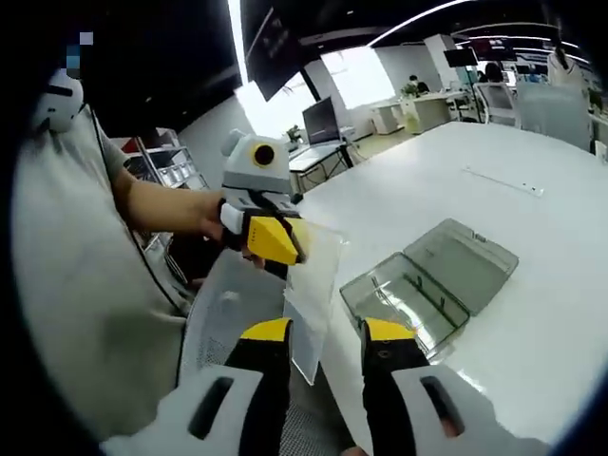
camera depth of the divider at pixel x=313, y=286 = 11.2 cm
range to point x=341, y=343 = 26.7 cm
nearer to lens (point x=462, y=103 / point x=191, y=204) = Point x=191, y=204
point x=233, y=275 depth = 33.0 cm
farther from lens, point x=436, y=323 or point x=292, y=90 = Point x=292, y=90
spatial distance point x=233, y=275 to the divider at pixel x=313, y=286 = 27.0 cm
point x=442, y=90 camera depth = 304.5 cm
